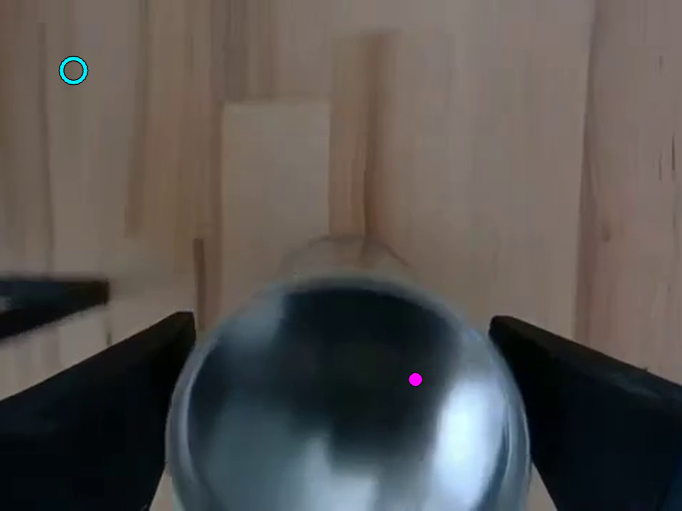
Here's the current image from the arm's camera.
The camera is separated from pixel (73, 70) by 172 millimeters.
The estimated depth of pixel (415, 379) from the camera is 85 millimeters.
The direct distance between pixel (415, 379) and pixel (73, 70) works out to 175 millimeters.
